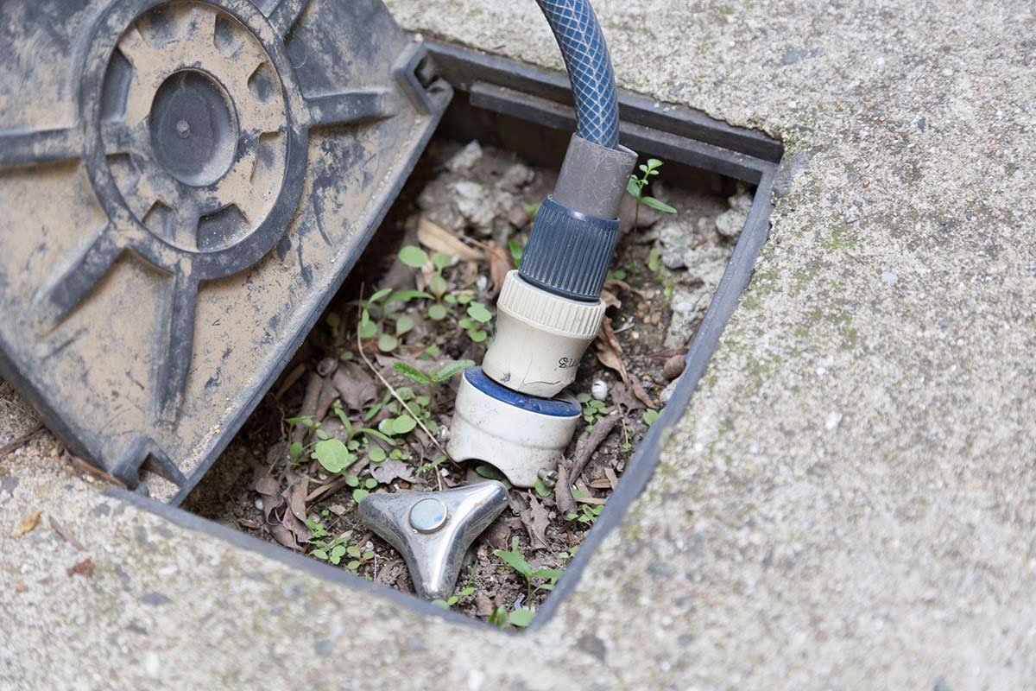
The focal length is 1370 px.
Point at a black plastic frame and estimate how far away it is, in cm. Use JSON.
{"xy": [644, 140], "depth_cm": 49.4}
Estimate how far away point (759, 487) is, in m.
0.394
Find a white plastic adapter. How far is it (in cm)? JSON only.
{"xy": [511, 430], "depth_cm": 45.7}
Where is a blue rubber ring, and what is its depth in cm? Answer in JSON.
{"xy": [521, 398], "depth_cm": 46.1}
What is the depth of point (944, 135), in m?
0.455
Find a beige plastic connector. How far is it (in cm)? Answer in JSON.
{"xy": [539, 338], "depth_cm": 45.6}
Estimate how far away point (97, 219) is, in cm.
40.5
